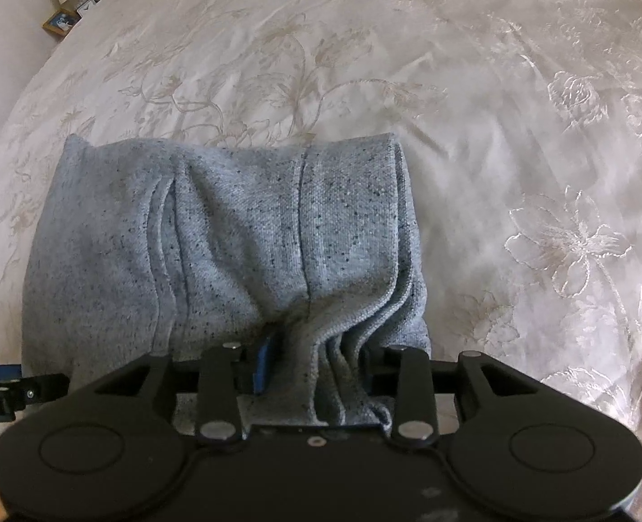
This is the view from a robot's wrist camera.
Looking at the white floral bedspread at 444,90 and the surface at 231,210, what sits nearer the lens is the surface at 231,210.
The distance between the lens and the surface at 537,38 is 15.7 cm.
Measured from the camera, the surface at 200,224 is 13.4 cm away.
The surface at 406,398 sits 6.8 cm from the camera.
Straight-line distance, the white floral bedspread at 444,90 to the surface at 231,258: 14.1 cm.
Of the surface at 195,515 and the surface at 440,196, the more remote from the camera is the surface at 440,196.
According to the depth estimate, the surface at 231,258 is 12.8 cm from the camera.
